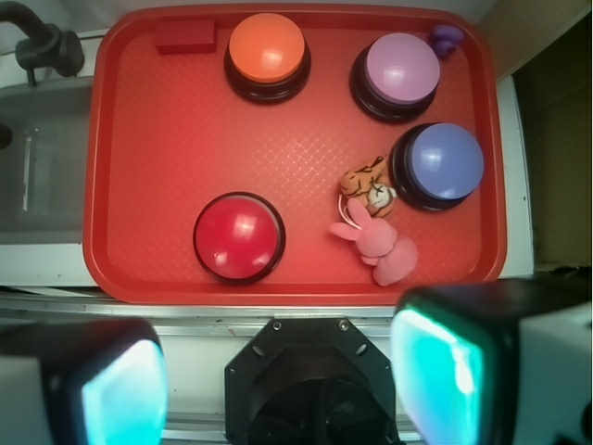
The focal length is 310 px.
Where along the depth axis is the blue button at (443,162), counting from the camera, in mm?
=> Depth: 268 millimeters.
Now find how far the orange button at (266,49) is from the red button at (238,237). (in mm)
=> Around 174 millimeters, point to point.
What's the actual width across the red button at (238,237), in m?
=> My estimate is 0.080 meters.
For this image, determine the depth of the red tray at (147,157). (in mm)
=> Its depth is about 299 millimeters.
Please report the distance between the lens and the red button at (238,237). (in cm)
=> Roughly 26.1 centimeters from the viewpoint.
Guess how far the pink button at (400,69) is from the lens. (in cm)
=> 27.3 centimeters, roughly.
